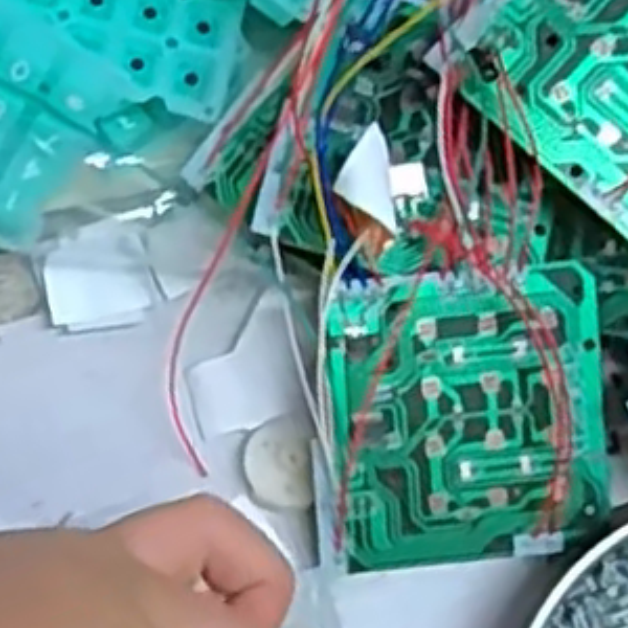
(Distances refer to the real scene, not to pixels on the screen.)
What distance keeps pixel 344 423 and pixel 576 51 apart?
0.346 ft

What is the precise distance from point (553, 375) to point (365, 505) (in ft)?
0.187

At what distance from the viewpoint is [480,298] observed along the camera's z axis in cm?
32.0

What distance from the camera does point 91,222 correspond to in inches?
13.20

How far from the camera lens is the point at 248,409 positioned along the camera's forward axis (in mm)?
333

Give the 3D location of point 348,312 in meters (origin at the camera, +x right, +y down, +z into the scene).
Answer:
(0.008, 0.000, 0.315)

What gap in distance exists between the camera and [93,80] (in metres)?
0.314

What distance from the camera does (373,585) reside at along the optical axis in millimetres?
326

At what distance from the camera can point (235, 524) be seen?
25.9 centimetres

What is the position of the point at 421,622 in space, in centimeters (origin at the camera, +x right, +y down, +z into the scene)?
(2.7, 7.9, 32.5)

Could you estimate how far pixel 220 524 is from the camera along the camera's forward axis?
0.259 meters

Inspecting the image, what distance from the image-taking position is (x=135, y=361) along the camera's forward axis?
334 millimetres

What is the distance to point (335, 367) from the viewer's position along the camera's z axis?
313 millimetres

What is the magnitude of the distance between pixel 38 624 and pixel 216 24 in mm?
178

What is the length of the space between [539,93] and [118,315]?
11.9 centimetres

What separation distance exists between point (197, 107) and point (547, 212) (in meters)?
0.091

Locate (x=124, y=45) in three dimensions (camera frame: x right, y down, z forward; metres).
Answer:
(-0.048, -0.067, 0.321)

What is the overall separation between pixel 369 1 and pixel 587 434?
4.78 inches
